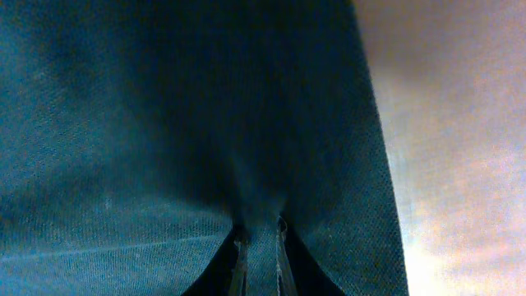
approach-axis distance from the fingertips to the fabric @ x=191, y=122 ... 0.9 centimeters.
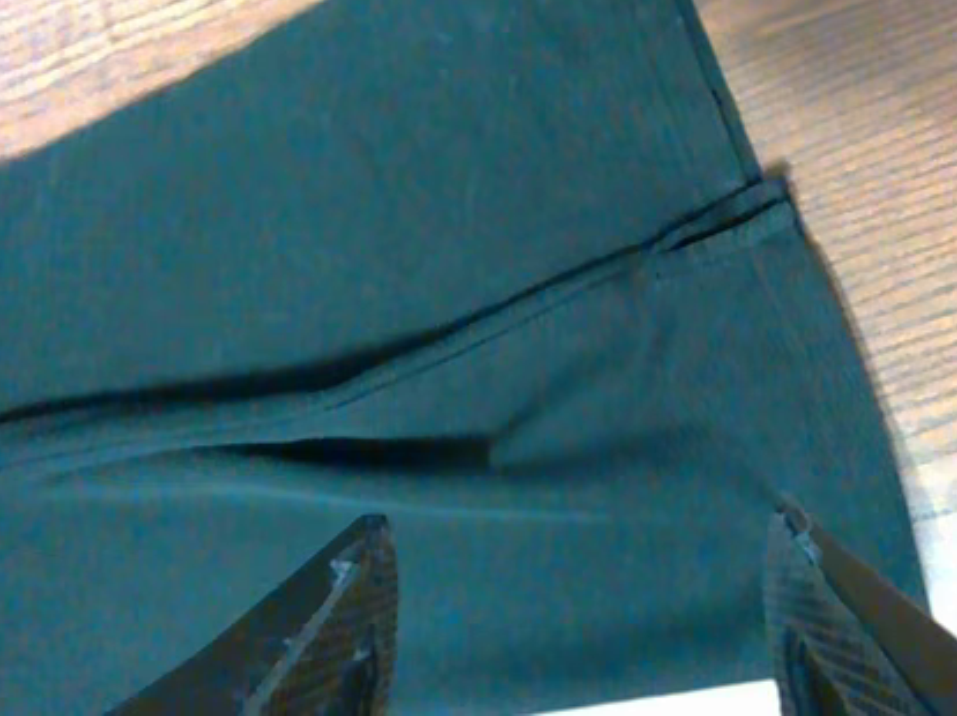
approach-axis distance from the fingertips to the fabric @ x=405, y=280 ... 18.4 centimeters.
